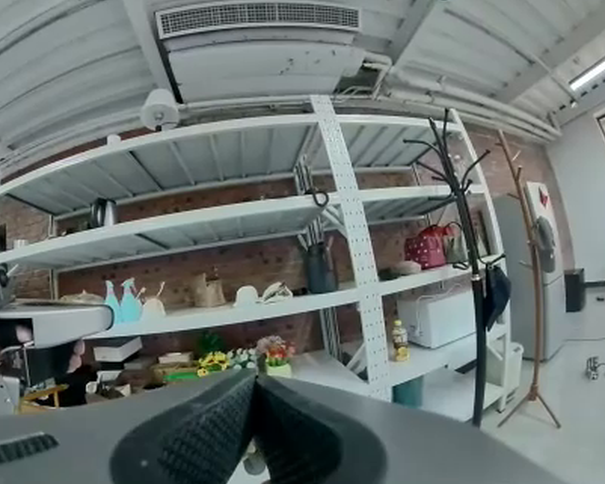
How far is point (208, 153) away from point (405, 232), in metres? 1.512
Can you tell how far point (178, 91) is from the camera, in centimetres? 142.4
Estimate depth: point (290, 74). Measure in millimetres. 1480
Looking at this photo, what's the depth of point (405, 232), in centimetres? 177.9
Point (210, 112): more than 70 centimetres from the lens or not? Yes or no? Yes
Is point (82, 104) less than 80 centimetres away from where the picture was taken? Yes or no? No
